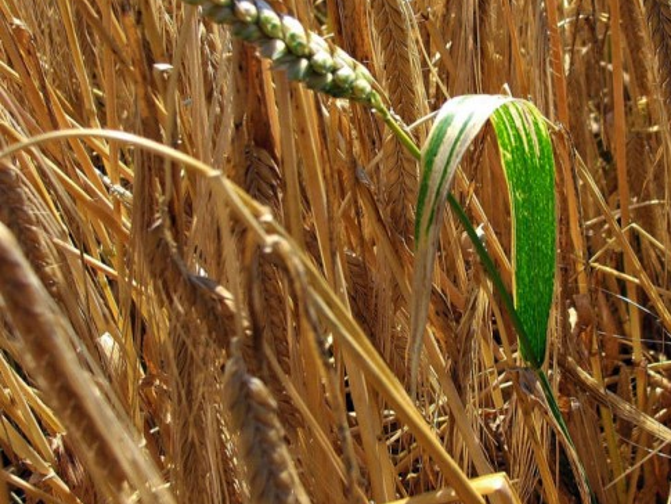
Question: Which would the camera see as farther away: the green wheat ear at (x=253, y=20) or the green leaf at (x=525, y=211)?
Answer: The green leaf

